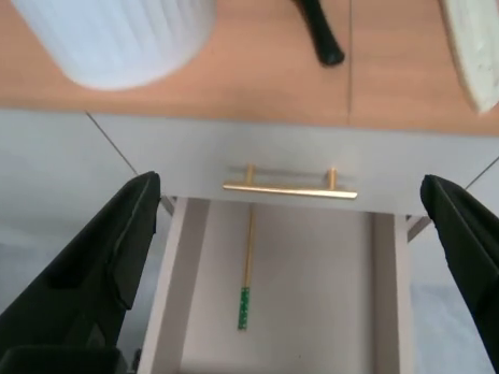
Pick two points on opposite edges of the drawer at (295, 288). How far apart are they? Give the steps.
Real size ≈ 34.6 cm
Opposite edges: (157, 287), (409, 290)
Size in pixels = √((409 − 157)² + (290 − 287)²) = 252 px
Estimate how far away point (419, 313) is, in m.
0.92
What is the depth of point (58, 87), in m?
0.31
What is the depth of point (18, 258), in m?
1.04
